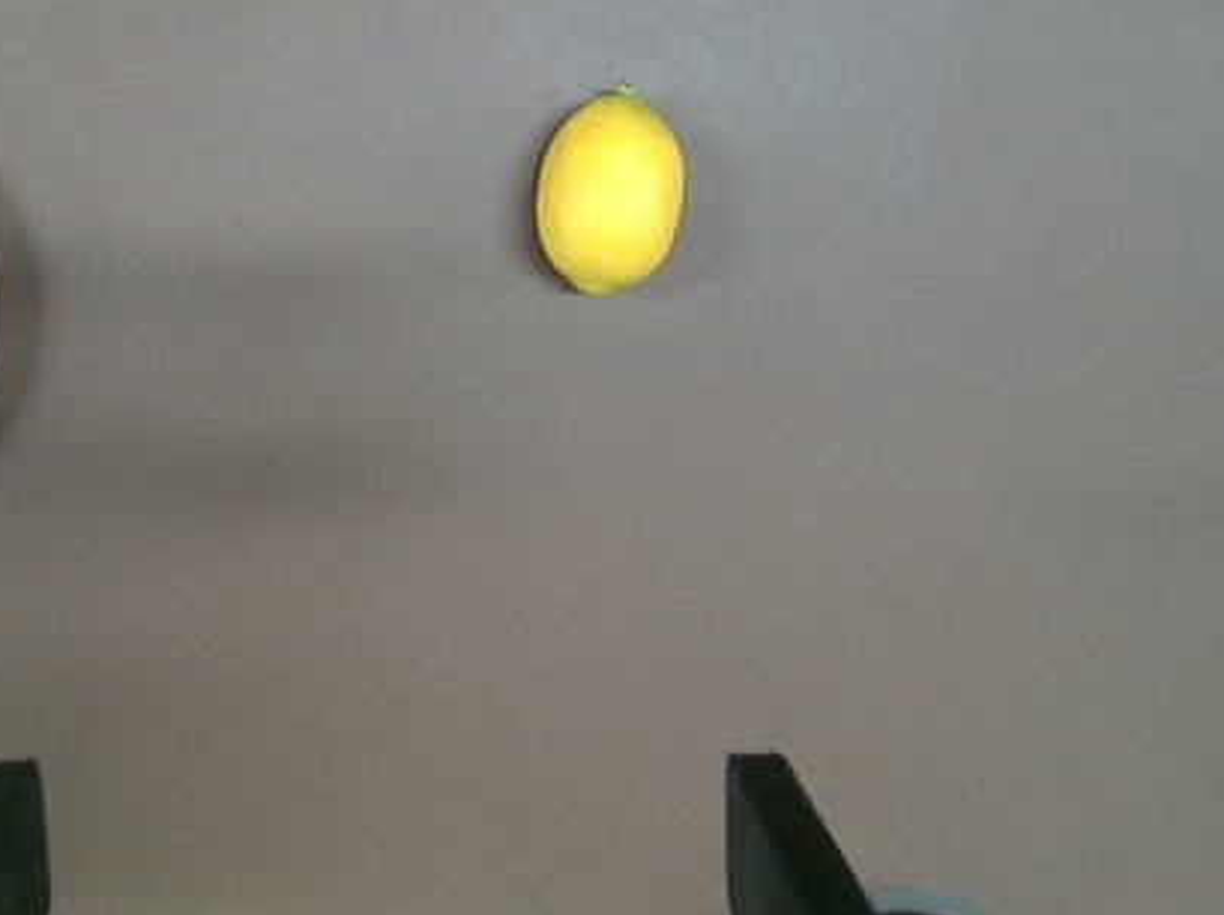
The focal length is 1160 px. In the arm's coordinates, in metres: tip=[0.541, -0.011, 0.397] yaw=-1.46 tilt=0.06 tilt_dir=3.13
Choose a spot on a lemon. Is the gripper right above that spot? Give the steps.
Lemon: pixel (614, 165)
Where the gripper would land: (440, 329)
Error right in the picture: about 0.076 m
Error up in the picture: about 0.078 m
Picture right, in the arm's axes = (cos(yaw), sin(yaw)) = (cos(-1.46), sin(-1.46)) = (0.111, -0.994)
Picture up, in the arm's axes = (-sin(yaw), cos(yaw)) = (0.994, 0.111)
Move = error right * picture right + error up * picture up = 0.076 * (0.111, -0.994) + 0.078 * (0.994, 0.111) = (0.086, -0.067) m
Target = tip + move = (0.541, -0.011) + (0.086, -0.067) = (0.627, -0.078) m
Length of the move = sqrt(0.086^2 + (-0.067)^2) = 0.109 m
Lined up (within 0.02 m)? 0.109 >= 0.02, so no
